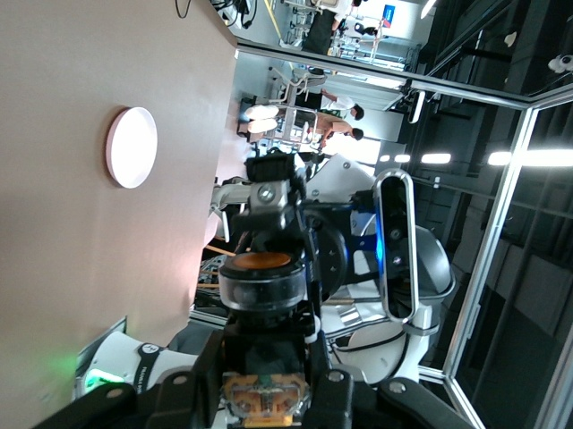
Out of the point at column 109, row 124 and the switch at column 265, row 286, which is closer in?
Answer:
Comparing how far the point at column 109, row 124 and the switch at column 265, row 286 are from the camera, the nearer is the switch at column 265, row 286.
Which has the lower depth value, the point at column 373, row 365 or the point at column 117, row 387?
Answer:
Between the point at column 117, row 387 and the point at column 373, row 365, the nearer to the camera turns out to be the point at column 117, row 387.
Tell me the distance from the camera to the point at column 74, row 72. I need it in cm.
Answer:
From the lens, the point at column 74, row 72 is about 57.2 centimetres away.
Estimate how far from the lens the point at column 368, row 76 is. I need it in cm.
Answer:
The point at column 368, row 76 is at a depth of 118.8 centimetres.
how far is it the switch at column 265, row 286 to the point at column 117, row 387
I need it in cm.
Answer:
The distance separating the switch at column 265, row 286 and the point at column 117, row 387 is roughly 6.2 centimetres.
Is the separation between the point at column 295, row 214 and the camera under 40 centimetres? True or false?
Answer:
True
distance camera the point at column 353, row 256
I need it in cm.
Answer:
From the viewpoint of this photo, the point at column 353, row 256 is 25.7 centimetres away.
